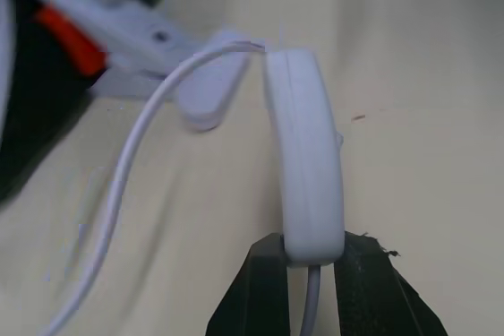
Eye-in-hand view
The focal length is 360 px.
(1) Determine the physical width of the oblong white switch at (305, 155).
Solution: 1.4 centimeters
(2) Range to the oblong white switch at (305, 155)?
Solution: 8.0 centimeters
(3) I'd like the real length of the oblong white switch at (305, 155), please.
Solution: 5.3 centimeters
